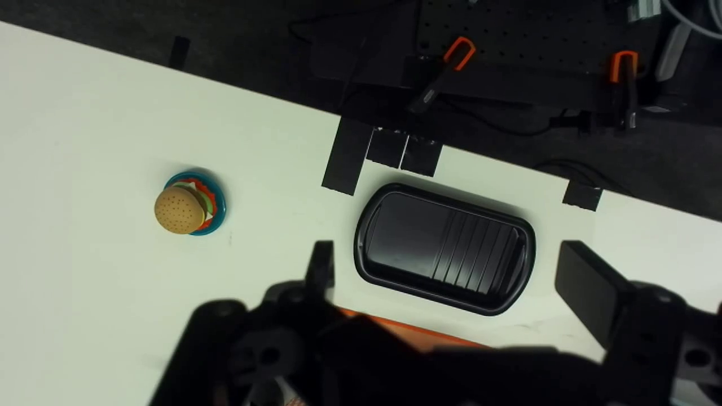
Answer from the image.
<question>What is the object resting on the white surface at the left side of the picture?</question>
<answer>It is a toy burger with a blue base or dish beneath it.</answer>
<question>What is the depth value of the toy burger at x=180, y=210, in mm?</question>
<answer>Somewhere near 572 mm.</answer>
<question>In the real world, how wide is the black baking tray at x=440, y=248, in mm?</question>
<answer>My estimate is 151 mm.</answer>
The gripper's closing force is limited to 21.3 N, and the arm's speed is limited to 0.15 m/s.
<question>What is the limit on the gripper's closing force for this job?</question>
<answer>The gripper's closing force is limited to 21.3 N.</answer>
<question>What would the black baking tray at x=440, y=248 measure tip to tip, in mm?</question>
<answer>Probably 261 mm.</answer>
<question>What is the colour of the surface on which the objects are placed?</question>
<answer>The objects are placed on a white, flat surface.</answer>
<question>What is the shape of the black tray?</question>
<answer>Rectangular with rounded corners</answer>
